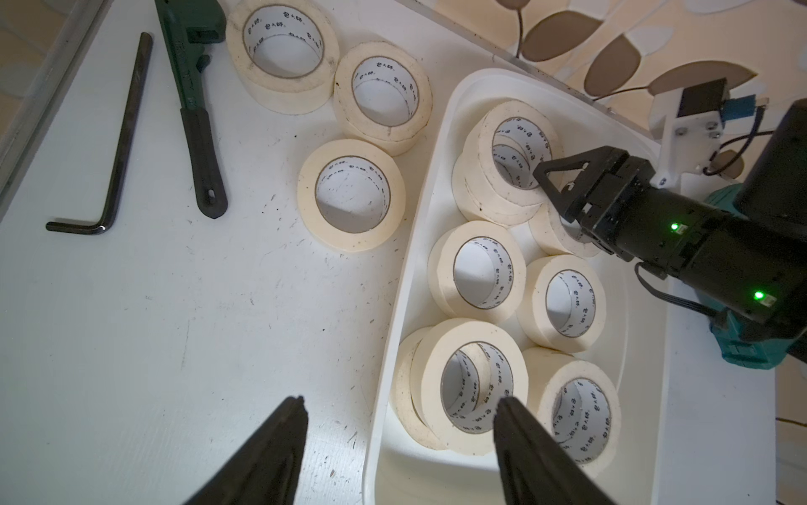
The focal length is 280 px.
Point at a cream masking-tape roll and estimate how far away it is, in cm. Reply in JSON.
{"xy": [351, 192], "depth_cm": 33.8}
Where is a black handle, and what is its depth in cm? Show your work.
Location: (208, 184)
Edges: (191, 110), (216, 218)
Apparent size = √((216 - 191)² + (218 - 110)²) = 111 px
Real size ≈ 10.7 cm
Depth = focal length · real size / apparent size = 280 · 10.7 / 111 = 27.0 cm
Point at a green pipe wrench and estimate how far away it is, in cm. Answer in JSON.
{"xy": [191, 19], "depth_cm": 29.0}
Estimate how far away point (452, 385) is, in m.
0.339
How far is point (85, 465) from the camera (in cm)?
24.5
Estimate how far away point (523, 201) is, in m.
0.312
